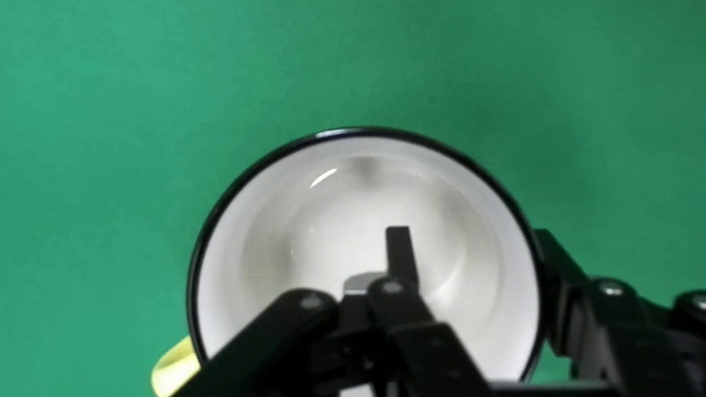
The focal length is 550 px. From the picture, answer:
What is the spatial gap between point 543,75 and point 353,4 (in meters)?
0.083

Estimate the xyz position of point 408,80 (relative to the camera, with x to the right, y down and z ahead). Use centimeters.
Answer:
(2.3, -4.9, 22.5)

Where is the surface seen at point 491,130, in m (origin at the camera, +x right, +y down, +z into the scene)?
(0.058, -0.028, 0.227)

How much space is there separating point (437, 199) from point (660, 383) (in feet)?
0.428

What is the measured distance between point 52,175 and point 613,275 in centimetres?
24.3

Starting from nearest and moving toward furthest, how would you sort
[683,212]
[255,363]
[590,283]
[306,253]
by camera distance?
1. [255,363]
2. [590,283]
3. [306,253]
4. [683,212]

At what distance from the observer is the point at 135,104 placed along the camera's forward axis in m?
0.229

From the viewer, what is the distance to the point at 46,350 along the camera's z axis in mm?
244

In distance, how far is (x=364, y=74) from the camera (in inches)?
8.87

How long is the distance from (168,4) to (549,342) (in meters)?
0.189

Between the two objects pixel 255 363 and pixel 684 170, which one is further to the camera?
pixel 684 170

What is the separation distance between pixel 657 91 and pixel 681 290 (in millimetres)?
87

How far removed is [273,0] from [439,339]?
169mm

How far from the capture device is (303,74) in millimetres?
226

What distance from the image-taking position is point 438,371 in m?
0.090

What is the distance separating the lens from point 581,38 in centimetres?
22.1

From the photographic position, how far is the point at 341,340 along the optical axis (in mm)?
116

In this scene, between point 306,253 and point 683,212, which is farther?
point 683,212

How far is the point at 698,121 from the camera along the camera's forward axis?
0.737 ft

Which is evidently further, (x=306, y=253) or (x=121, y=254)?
(x=121, y=254)

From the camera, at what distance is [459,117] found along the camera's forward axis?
0.744 ft

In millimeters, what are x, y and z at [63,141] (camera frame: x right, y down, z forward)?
(-120, -24, 232)

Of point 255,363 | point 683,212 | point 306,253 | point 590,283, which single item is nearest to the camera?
point 255,363
